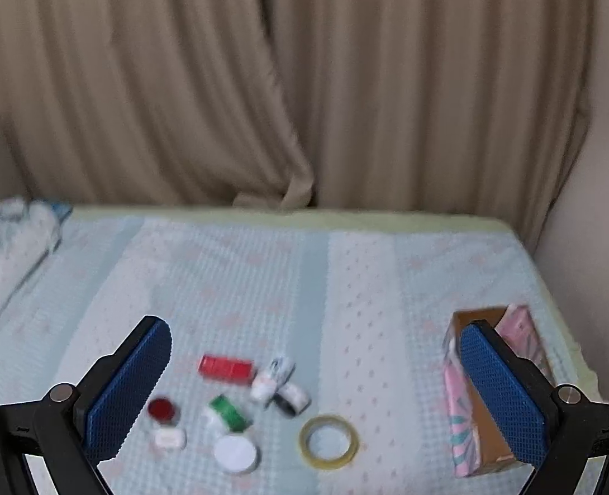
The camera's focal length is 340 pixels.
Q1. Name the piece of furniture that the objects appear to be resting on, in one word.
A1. Bed

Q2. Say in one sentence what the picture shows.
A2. A gripper with two blue-padded fingers is held over a patterned cloth scattered with small items and an open box, in front of brownish curtains.

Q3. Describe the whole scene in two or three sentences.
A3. Several small objects, including a red block-shaped item, a round white item and a yellow ring like a roll of tape, lie on a pale blue and white patterned cloth. An open brown box with pink material over its sides sits to the right. Long brownish curtains hang in the background, and two dark gripper fingers with blue pads reach in from the lower left and right.

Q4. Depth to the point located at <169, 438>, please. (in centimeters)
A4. Roughly 52.0 cm

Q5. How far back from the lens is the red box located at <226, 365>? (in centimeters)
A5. Roughly 62.3 cm

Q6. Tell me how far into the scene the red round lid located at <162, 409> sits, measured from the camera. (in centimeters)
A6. Roughly 55.6 cm

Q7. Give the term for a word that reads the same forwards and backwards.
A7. A palindrome

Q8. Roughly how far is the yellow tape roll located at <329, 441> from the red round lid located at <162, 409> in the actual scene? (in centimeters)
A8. Roughly 31.0 cm

